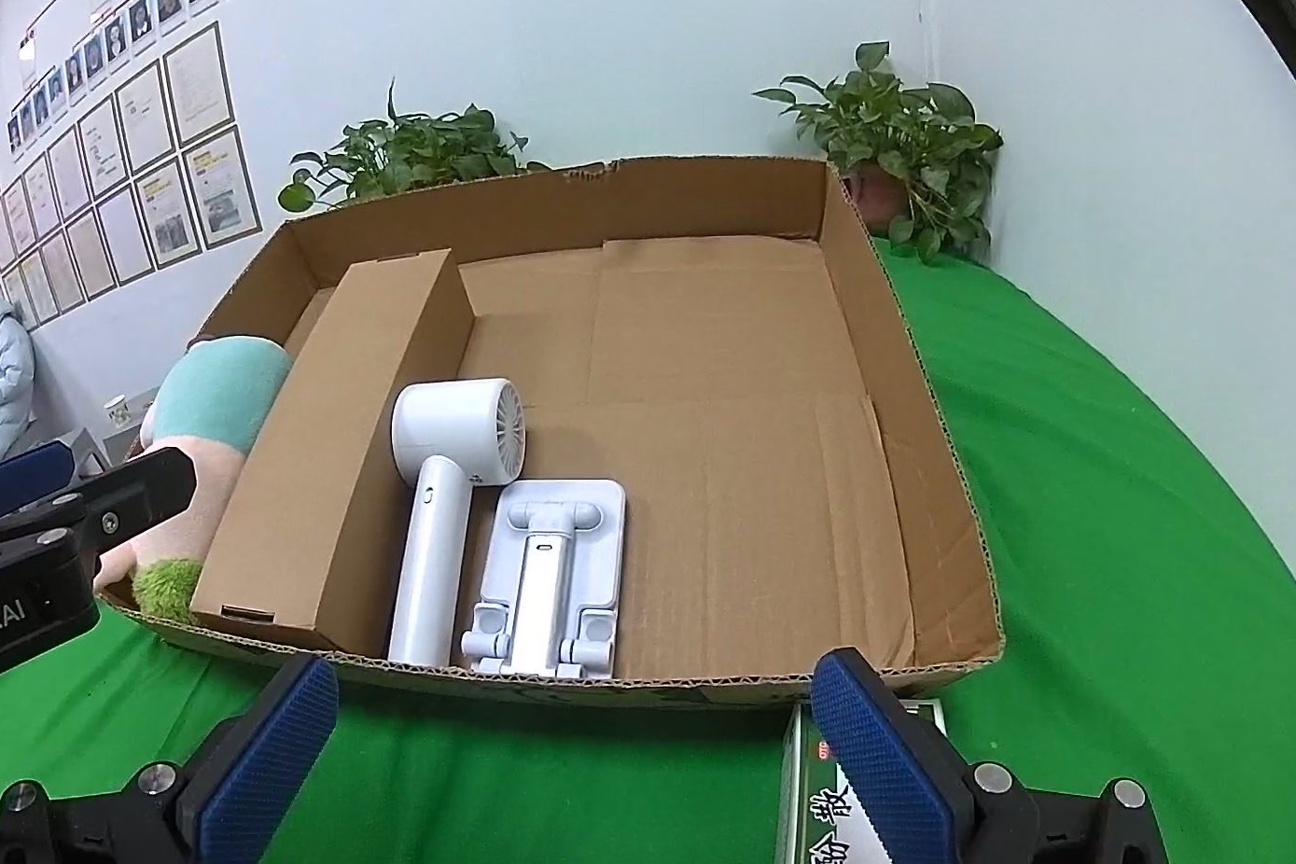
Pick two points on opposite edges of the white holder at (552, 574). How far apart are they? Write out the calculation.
Real size ~ 6.3 cm
Edges: (484, 571), (620, 583)
Size in the image = sqrt((620 - 484)**2 + (583 - 571)**2) = 137 px
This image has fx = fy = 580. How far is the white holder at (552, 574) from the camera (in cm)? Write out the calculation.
Depth = focal length * real size / size in the image = 580 * 6.3 / 137 = 26.7 cm
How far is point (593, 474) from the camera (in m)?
0.29
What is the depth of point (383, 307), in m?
0.31
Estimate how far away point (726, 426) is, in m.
0.29
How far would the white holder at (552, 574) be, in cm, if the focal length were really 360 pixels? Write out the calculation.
Depth = focal length * real size / size in the image = 360 * 6.3 / 137 = 16.6 cm
